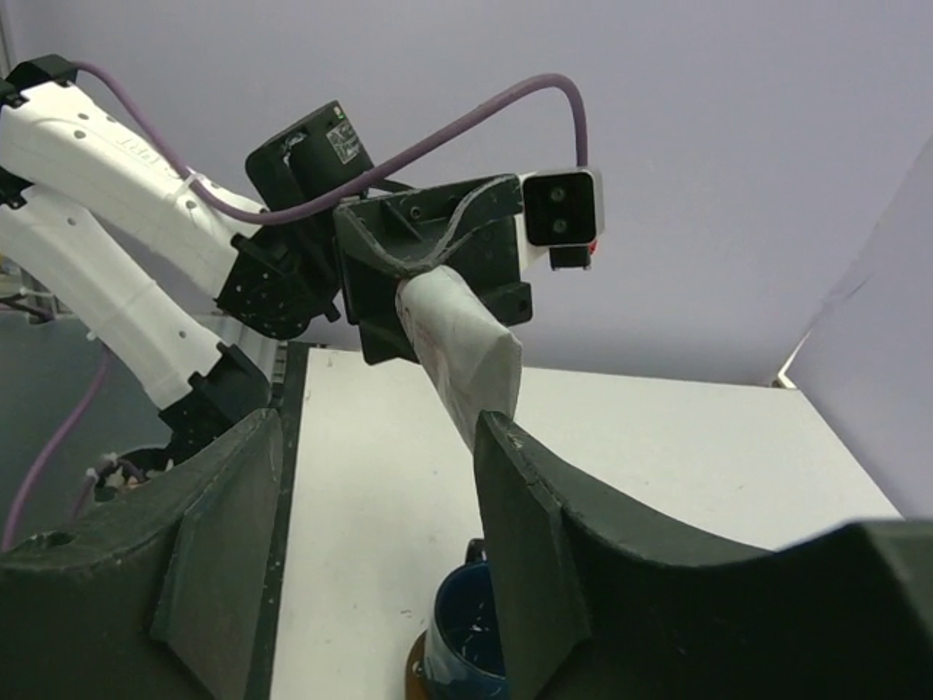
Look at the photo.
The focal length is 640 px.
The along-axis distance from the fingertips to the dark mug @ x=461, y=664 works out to 0.9 inches.
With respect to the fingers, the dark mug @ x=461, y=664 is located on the right.
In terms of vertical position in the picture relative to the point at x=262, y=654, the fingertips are further up.
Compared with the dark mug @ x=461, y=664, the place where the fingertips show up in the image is higher.
